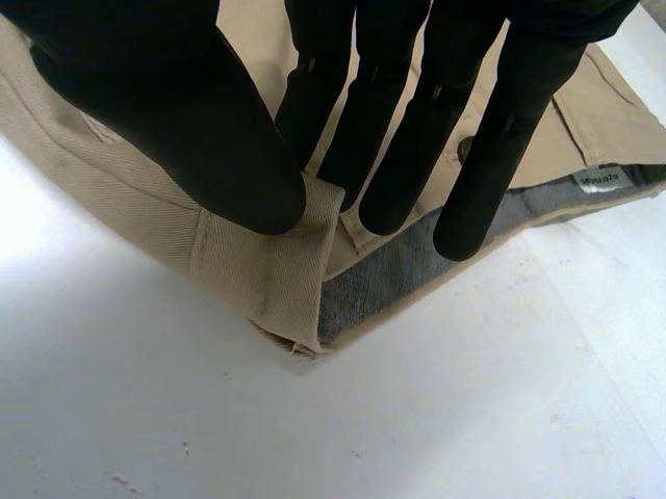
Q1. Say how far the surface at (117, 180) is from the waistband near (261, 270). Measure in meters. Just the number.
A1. 0.055

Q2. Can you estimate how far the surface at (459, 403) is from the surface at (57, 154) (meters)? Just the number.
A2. 0.169

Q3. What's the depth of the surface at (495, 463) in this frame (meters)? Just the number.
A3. 0.155

